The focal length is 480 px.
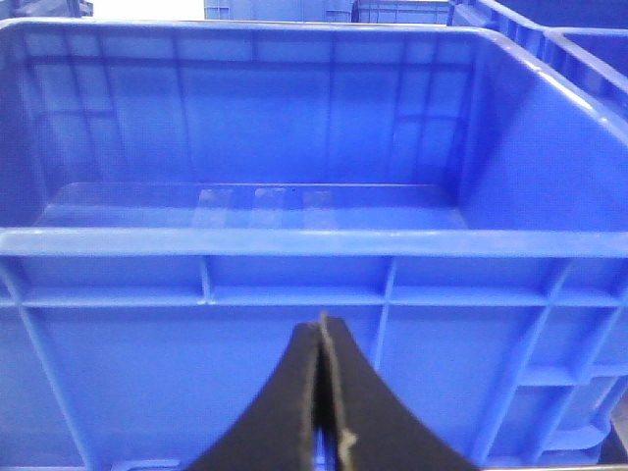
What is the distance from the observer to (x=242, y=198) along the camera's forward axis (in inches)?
18.14

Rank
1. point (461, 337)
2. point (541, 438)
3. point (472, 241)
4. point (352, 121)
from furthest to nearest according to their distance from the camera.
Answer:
point (352, 121) > point (541, 438) > point (461, 337) > point (472, 241)

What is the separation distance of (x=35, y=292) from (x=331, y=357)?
0.421ft

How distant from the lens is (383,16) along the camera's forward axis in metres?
1.364

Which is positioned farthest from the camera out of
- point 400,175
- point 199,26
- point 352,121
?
point 400,175

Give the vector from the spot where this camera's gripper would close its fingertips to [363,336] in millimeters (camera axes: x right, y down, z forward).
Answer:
(18, 13, 77)

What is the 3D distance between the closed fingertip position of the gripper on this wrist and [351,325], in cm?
7.5

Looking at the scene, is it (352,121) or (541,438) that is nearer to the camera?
(541,438)

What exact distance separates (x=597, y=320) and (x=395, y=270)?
0.087 meters

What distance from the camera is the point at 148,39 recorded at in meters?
0.403

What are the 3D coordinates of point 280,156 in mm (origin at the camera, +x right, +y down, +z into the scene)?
(-37, -66, 465)

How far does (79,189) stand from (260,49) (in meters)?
0.220

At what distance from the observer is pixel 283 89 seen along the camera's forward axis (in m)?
0.428

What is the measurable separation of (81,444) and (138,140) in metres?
0.302

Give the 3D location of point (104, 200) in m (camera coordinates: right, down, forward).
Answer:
(-0.199, -0.023, 0.451)

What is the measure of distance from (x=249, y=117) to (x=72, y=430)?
11.89 inches

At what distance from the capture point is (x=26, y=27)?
0.394 meters

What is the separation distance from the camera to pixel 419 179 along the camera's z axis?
1.582 feet

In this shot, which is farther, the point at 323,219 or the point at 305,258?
the point at 323,219

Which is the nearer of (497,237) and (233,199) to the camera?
(497,237)

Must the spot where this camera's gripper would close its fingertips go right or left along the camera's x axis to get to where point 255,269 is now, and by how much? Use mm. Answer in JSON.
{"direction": "left", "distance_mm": 23}

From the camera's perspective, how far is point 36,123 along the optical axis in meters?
0.424

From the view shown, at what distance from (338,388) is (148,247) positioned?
9.8cm

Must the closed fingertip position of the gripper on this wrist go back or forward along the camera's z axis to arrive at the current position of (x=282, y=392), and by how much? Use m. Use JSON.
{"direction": "back", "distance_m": 0.035}

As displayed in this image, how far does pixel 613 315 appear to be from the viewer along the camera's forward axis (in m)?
0.186

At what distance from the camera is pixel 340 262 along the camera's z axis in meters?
0.171

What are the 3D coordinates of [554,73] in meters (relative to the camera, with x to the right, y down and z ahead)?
(0.155, -0.100, 0.318)
